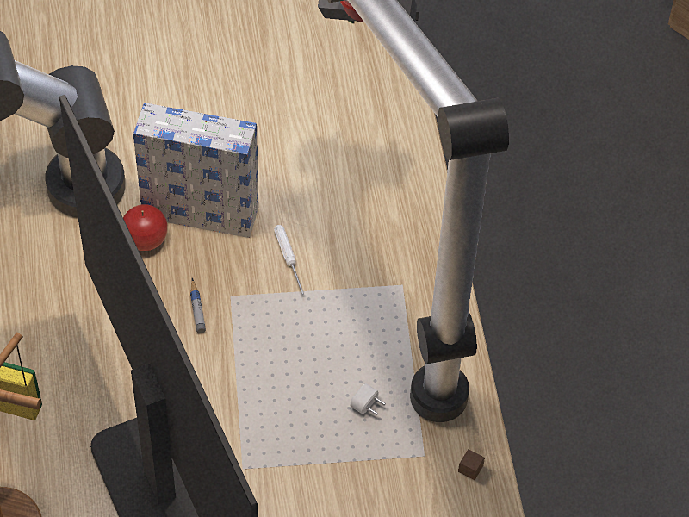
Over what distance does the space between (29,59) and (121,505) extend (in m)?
0.799

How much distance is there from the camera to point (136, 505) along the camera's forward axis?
8.666 feet

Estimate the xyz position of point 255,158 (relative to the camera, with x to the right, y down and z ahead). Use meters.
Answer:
(-0.127, -0.143, 2.805)

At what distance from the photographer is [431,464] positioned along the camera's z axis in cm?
269.8

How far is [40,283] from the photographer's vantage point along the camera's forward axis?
2.846 meters

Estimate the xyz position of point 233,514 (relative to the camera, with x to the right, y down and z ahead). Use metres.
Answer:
(-0.126, 0.292, 2.240)

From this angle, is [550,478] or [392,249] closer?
[392,249]

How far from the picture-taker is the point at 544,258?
3.853 meters

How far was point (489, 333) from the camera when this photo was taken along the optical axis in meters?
3.754

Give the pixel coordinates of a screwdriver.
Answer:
(287, 250)

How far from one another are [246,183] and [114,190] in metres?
0.230

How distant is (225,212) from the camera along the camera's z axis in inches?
112.43

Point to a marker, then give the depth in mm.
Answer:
[197,308], 2812 mm

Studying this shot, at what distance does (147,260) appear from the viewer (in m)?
2.872

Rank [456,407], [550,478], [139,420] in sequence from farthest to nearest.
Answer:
[550,478]
[456,407]
[139,420]

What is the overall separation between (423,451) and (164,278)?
18.21 inches

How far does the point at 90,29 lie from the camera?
10.212 ft

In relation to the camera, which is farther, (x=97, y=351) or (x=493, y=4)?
(x=493, y=4)

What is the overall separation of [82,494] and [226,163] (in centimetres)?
49.9
